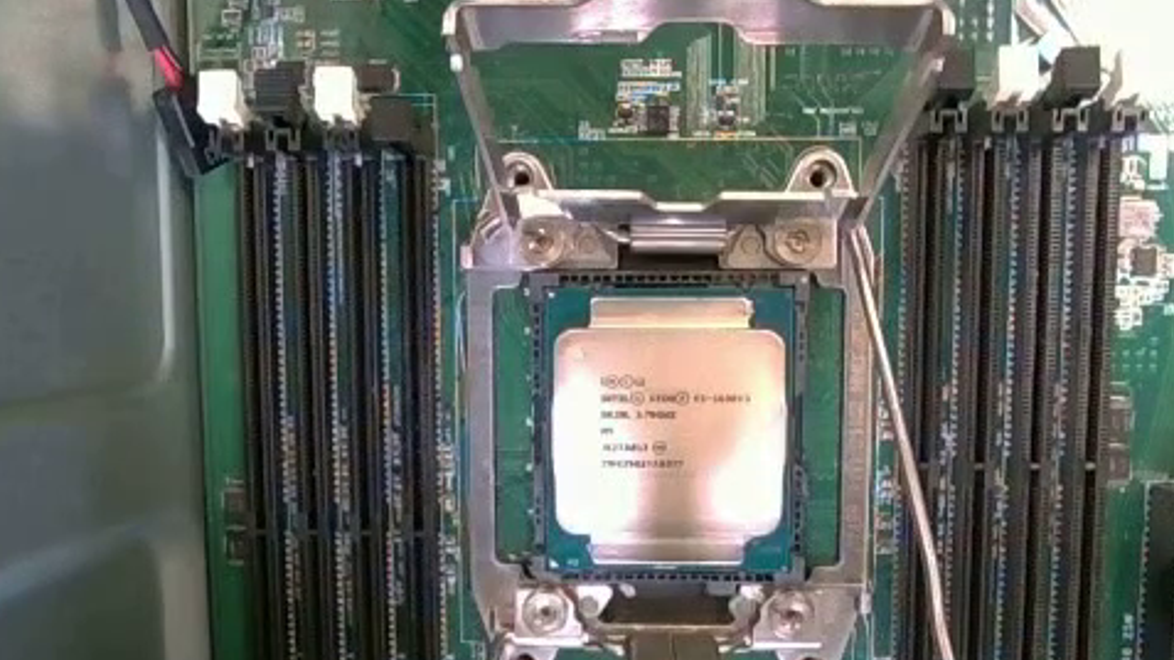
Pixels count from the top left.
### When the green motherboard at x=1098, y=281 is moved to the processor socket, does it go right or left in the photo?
Left.

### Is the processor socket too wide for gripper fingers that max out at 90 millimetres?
No.

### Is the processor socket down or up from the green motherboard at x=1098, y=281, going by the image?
Down.

